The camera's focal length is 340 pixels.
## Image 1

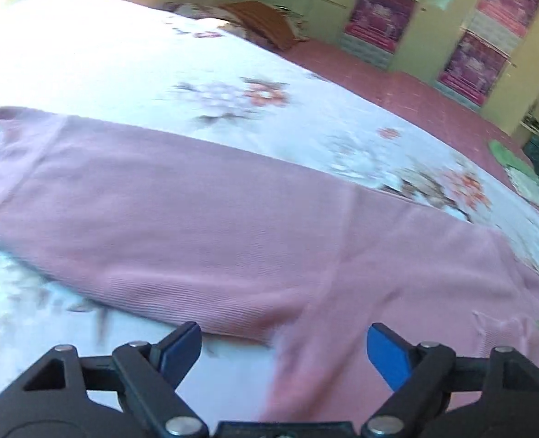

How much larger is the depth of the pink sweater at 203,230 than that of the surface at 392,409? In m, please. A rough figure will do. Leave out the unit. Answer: 0.18
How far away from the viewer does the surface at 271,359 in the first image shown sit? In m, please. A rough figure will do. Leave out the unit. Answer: 0.19
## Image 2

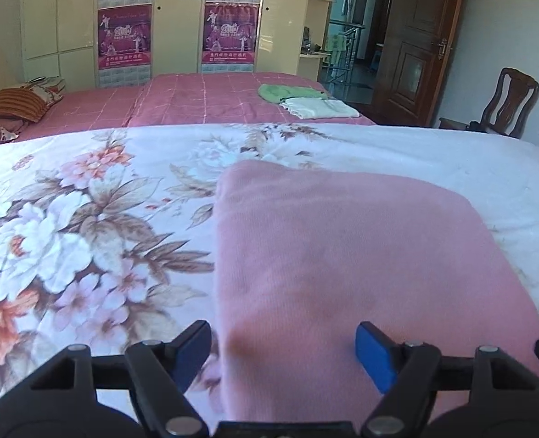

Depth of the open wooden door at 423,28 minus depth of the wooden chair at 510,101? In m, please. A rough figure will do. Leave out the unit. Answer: 0.62
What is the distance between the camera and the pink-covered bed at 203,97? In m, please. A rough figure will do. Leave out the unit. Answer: 1.43
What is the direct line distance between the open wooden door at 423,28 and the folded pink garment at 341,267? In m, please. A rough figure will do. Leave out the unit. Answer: 3.18
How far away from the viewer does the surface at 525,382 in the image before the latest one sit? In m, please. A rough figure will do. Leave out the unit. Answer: 0.07
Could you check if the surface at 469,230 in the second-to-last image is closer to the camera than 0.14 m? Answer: no
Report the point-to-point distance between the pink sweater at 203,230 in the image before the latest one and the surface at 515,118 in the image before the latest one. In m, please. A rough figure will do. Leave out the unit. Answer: 2.71
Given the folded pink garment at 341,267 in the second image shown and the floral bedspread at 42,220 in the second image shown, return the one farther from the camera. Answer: floral bedspread
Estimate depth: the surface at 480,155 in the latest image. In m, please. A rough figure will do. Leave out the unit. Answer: 0.50
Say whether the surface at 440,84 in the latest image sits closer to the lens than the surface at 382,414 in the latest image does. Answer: no
